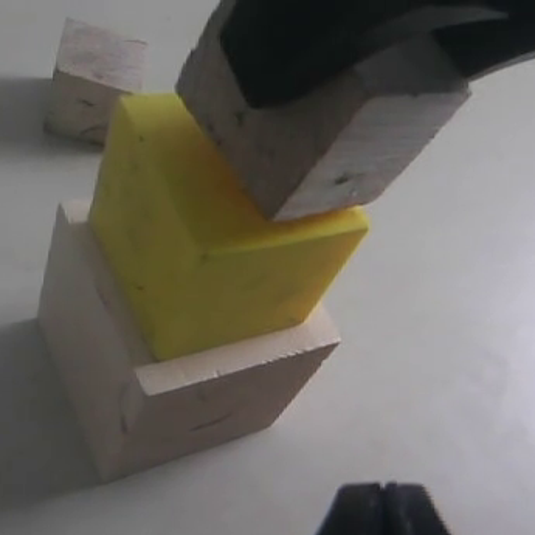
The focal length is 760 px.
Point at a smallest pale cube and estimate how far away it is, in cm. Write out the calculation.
Position in the image: (100, 62)
Edges: (83, 140), (108, 31)
Span in the image = √((108 - 83)² + (140 - 31)²) = 112 px
Actual span ≈ 5.4 cm
Distance from the camera = focal length · actual span / span in the image = 760 · 5.4 / 112 = 36.6 cm
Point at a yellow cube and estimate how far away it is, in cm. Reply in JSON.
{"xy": [214, 275], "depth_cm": 22.1}
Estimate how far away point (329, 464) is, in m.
0.36
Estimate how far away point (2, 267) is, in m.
0.34
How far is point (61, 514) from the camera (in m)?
0.29
